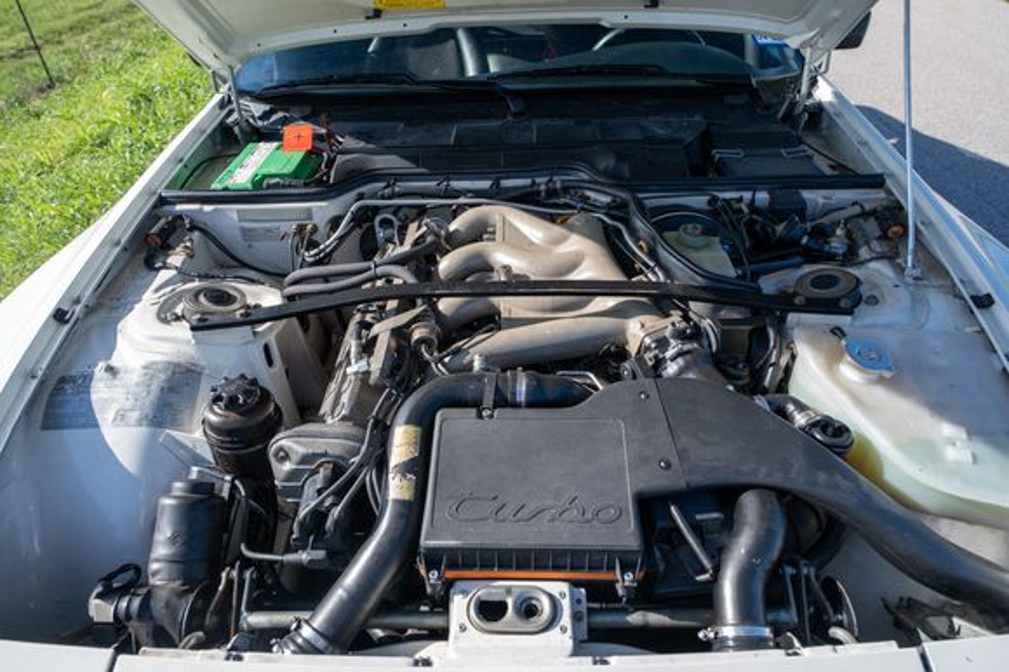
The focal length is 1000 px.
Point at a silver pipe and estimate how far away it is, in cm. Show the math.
Pixel: (441, 618)
Edge pixels: (242, 624), (790, 618)
Apparent size = sqrt((790 - 242)^2 + (624 - 618)^2) = 548 px
True size: about 70.4 cm
Depth = focal length * true size / apparent size = 1000 * 70.4 / 548 = 128.5 cm
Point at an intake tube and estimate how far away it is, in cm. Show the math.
Pixel: (407, 497)
Edge pixels: (300, 650), (512, 371)
Apparent size = sqrt((512 - 300)^2 + (650 - 371)^2) = 350 px
True size: about 45.2 cm
Depth = focal length * true size / apparent size = 1000 * 45.2 / 350 = 129.1 cm
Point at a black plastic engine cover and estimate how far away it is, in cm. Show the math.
Pixel: (529, 495)
Edge pixels: (430, 486), (634, 502)
Apparent size = sqrt((634 - 430)^2 + (502 - 486)^2) = 205 px
True size: about 26.0 cm
Depth = focal length * true size / apparent size = 1000 * 26.0 / 205 = 126.8 cm
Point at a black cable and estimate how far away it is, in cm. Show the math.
Pixel: (227, 251)
Edge pixels: (187, 223), (284, 275)
Apparent size = sqrt((284 - 187)^2 + (275 - 223)^2) = 110 px
True size: about 21.1 cm
Depth = focal length * true size / apparent size = 1000 * 21.1 / 110 = 191.8 cm
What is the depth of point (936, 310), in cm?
161.4
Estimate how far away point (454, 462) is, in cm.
131.7
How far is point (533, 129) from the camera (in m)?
2.08
